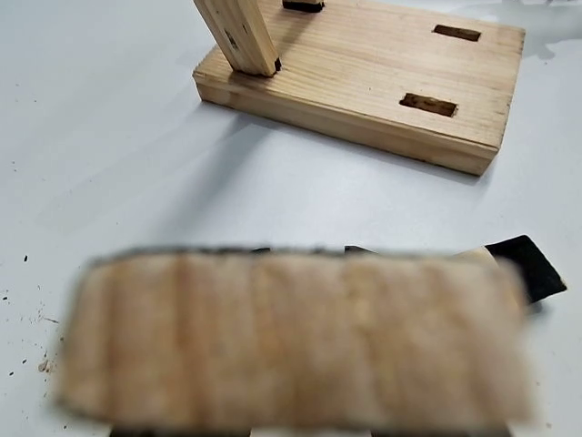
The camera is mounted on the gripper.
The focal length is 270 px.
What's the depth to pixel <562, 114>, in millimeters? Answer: 218 mm
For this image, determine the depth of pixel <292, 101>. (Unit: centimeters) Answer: 21.1 cm
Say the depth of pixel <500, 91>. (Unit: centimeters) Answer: 20.4 cm
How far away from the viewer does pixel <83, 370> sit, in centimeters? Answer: 6.8 cm
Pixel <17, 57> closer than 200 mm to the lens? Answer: no
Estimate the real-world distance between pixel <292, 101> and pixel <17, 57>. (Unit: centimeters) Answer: 39.2 cm
